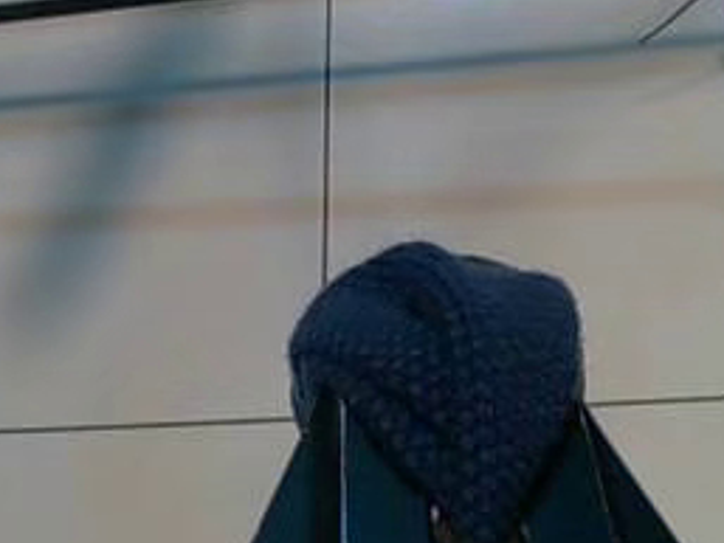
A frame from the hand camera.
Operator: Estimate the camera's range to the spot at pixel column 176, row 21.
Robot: The camera is separated from the spot at pixel column 176, row 21 by 97.6 centimeters.
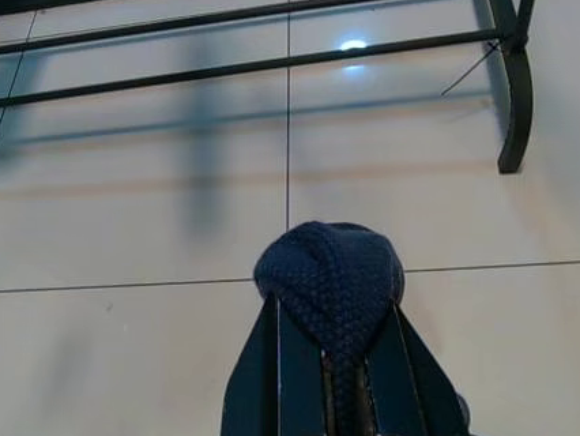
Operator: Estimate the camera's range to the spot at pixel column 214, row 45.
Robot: The camera is separated from the spot at pixel column 214, row 45 by 101.9 centimeters.
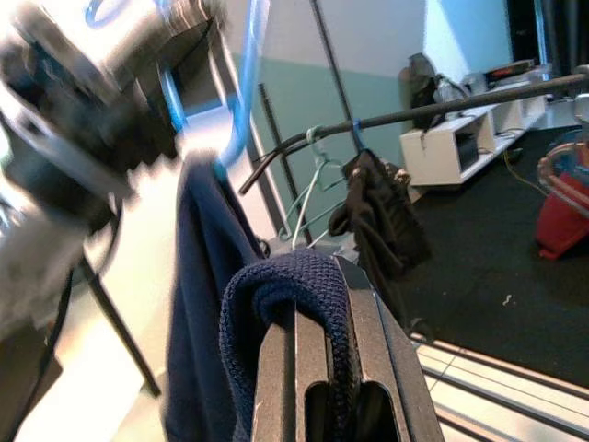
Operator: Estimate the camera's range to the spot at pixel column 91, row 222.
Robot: The camera is separated from the spot at pixel column 91, row 222 by 21.2 centimeters.
